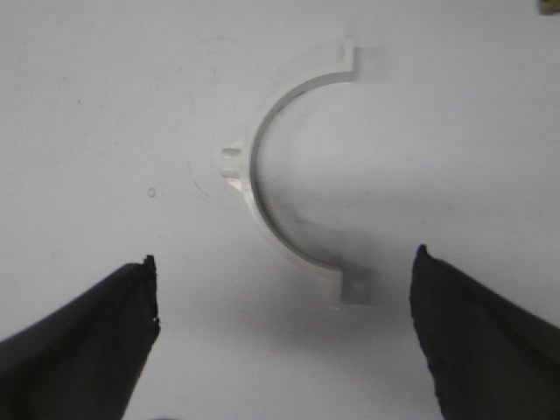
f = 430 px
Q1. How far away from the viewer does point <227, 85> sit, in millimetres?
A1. 270 mm

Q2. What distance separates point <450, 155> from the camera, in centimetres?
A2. 25 cm

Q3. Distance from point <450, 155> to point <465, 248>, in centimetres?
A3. 6 cm

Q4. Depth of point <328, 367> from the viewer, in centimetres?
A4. 25 cm

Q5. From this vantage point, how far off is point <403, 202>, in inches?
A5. 10 in

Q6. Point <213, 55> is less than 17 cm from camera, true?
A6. No

